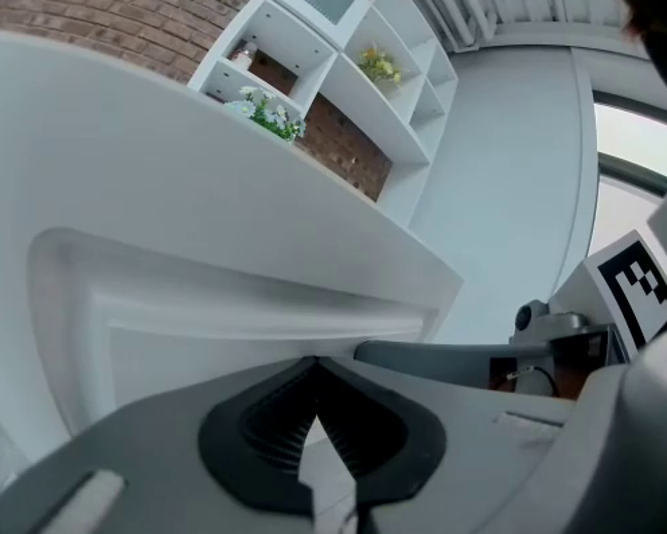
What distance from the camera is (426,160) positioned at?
36.03 inches

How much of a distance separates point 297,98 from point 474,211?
1.09 metres

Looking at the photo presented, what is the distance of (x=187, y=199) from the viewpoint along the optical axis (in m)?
0.06

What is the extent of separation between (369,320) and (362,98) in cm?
86.5

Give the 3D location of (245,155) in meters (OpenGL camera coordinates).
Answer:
(-0.031, 0.040, -0.062)

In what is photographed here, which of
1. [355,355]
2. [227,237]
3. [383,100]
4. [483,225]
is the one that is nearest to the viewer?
[227,237]

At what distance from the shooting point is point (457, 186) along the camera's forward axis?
3.695 ft

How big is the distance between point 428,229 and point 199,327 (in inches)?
52.98

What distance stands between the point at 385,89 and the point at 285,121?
2.463 ft

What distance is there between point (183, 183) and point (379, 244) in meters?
0.10

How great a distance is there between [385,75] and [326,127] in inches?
14.17

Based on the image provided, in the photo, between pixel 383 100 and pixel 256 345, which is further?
pixel 383 100

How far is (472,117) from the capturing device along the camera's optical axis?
1.08 m

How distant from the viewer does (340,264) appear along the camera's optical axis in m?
0.10

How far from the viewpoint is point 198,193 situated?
5.7 cm

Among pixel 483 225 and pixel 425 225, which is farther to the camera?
pixel 425 225

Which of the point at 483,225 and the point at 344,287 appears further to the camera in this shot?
the point at 483,225

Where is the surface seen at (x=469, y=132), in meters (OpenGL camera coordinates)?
(0.943, 0.892, -1.090)

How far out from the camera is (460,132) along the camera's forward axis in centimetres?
113.3

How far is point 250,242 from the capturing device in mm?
75

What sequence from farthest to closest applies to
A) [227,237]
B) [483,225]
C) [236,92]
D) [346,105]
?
[483,225] > [346,105] > [236,92] > [227,237]

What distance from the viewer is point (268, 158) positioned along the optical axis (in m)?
0.07

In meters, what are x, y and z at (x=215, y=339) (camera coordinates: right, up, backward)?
(-0.052, -0.033, -0.079)
